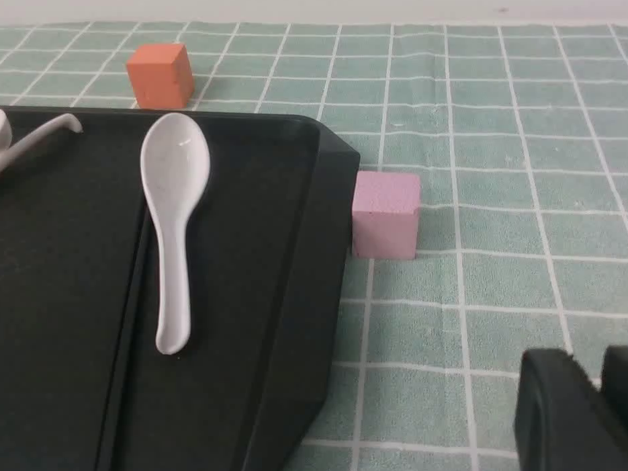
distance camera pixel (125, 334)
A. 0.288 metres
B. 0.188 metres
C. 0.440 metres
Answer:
A
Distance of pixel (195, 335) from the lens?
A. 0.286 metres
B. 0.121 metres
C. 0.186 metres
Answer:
A
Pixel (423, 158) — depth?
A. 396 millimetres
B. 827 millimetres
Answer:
A
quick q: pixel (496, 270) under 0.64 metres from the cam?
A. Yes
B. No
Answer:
A
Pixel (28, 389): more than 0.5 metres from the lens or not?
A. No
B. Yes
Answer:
A
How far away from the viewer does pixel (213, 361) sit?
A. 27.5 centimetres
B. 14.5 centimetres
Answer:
A
